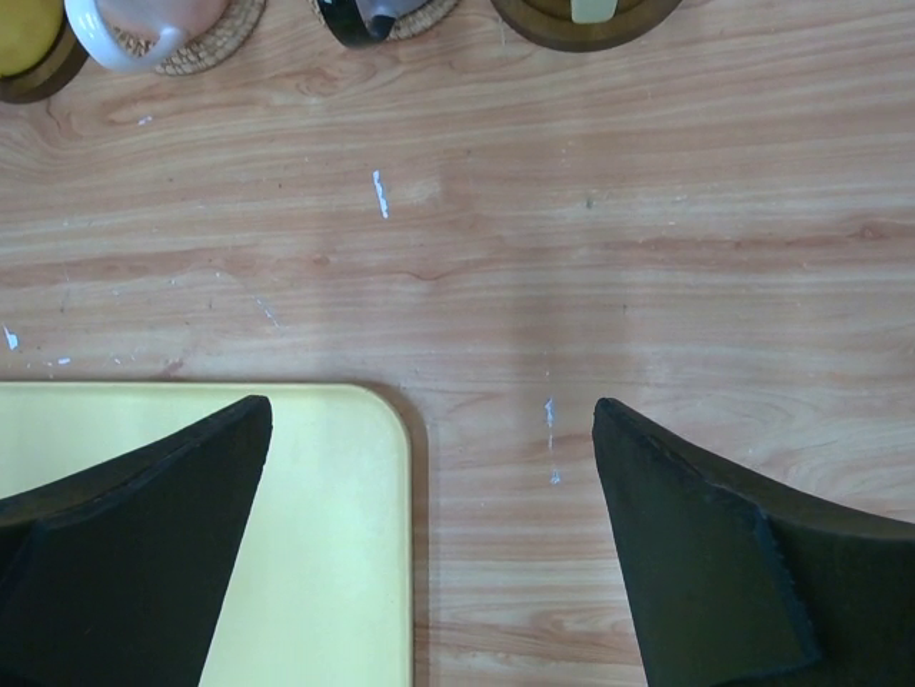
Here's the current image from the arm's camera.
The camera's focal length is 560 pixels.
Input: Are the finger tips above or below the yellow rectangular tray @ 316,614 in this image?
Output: In the image, the finger tips are above the yellow rectangular tray @ 316,614.
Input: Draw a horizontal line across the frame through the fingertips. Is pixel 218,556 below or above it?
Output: In the frame, pixel 218,556 is below the fingertips.
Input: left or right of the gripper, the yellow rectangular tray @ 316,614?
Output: It's left for the yellow rectangular tray @ 316,614.
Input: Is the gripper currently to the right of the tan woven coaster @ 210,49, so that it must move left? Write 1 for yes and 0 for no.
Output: 1
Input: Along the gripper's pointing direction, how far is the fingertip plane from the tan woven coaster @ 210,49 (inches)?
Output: Close to 9.6 inches.
